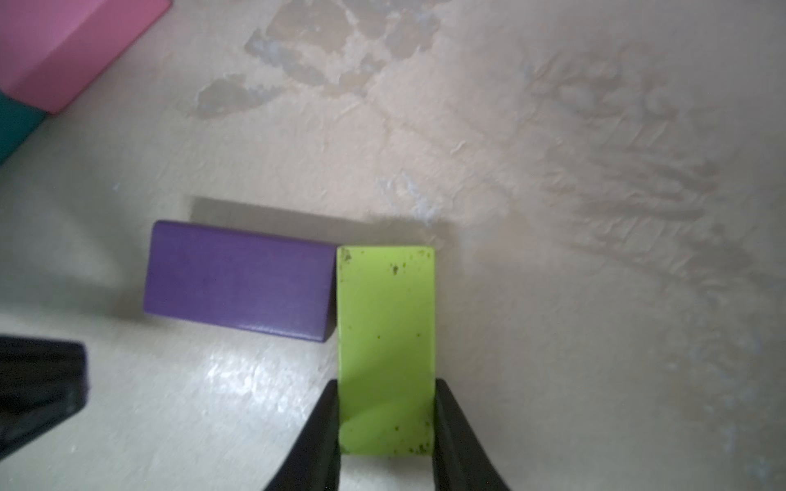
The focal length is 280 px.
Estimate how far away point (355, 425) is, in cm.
8.6
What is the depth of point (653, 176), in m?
0.10
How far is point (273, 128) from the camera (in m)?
0.10
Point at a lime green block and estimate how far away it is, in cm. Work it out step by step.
Location: (386, 277)
Edge pixels: (339, 351), (434, 351)
Apparent span = 434 - 339 = 95 px
Actual span ~ 3.0 cm
Distance from the camera = focal length * actual span / apparent span = 280 * 3.0 / 95 = 8.8 cm
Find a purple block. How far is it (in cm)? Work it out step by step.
Location: (233, 278)
Edge pixels: (148, 267), (334, 294)
Apparent span = sqrt((334 - 148)**2 + (294 - 267)**2) = 188 px
Actual span ~ 6.2 cm
Distance from the camera = focal length * actual span / apparent span = 280 * 6.2 / 188 = 9.2 cm
